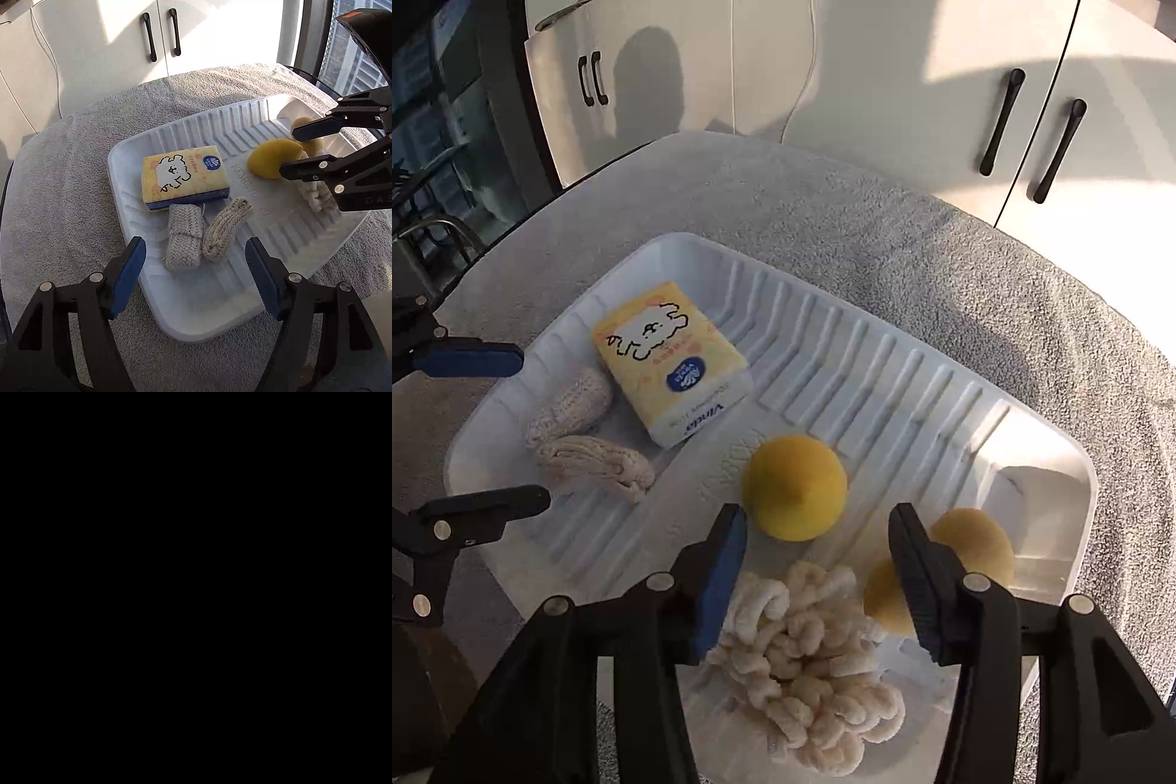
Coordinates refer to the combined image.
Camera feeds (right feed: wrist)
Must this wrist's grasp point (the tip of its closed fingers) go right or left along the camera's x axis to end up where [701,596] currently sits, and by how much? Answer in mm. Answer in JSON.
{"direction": "left", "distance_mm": 32}

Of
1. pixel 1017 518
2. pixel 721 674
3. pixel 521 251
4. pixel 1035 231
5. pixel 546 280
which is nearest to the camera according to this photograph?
pixel 721 674

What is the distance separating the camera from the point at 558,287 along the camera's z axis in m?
0.229

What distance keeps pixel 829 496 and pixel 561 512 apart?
0.128 m

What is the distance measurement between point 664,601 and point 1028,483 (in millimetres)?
166

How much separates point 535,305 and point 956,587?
0.290 meters

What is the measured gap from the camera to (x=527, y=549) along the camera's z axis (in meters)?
0.138

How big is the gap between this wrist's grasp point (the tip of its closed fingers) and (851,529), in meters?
0.028

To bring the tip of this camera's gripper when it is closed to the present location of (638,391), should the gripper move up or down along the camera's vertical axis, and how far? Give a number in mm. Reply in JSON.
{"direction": "up", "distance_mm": 47}

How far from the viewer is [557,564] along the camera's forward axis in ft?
0.445

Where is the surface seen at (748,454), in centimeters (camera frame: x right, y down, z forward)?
(-1.6, 2.8, 16.4)

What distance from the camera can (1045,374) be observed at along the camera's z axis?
0.617 ft

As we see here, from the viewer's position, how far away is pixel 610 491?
0.155 meters

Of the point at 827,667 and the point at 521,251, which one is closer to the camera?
the point at 827,667

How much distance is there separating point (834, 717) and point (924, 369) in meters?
0.144

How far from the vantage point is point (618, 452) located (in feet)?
0.454

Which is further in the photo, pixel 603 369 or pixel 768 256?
pixel 768 256

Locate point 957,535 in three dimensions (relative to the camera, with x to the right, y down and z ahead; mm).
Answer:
(60, 49, 111)

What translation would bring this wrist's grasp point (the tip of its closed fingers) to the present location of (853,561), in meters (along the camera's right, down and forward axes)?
(0.015, 0.024, 0.013)

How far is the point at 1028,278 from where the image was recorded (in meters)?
0.233

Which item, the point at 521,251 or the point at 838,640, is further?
the point at 521,251

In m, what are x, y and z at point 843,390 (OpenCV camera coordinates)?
(0.029, -0.001, 0.180)

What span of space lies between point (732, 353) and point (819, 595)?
0.339 ft

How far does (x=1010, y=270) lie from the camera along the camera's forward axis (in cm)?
24.0

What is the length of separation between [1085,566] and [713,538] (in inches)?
7.23

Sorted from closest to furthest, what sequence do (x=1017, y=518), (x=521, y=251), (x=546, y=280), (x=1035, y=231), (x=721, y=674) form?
(x=721, y=674) < (x=1017, y=518) < (x=546, y=280) < (x=521, y=251) < (x=1035, y=231)

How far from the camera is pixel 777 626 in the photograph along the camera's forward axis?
9.9 centimetres
